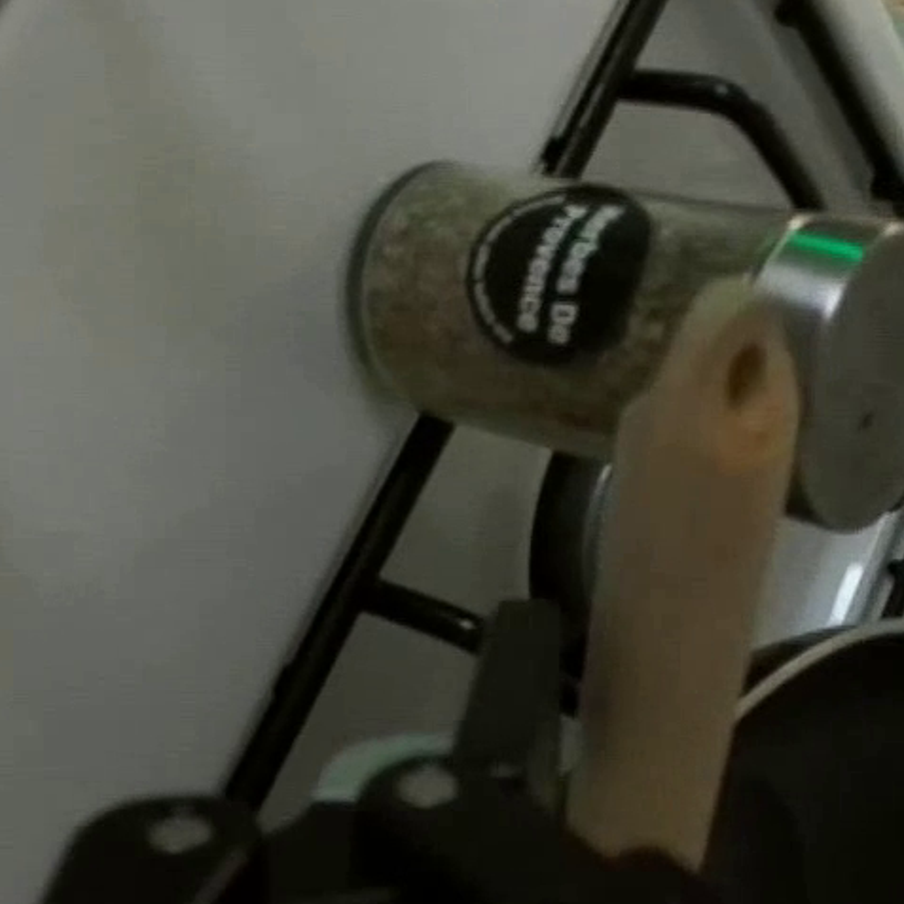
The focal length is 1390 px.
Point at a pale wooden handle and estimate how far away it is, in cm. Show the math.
Pixel: (704, 433)
Opposite edges: (599, 555), (762, 580)
Span in pixels = √((762 − 599)² + (580 − 555)²) = 165 px
Real span ≈ 1.9 cm
Distance = focal length × real span / span in pixels = 1390 × 1.9 / 165 = 16.0 cm
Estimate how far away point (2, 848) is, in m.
0.199
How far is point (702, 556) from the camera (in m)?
0.158
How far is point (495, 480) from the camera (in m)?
0.301
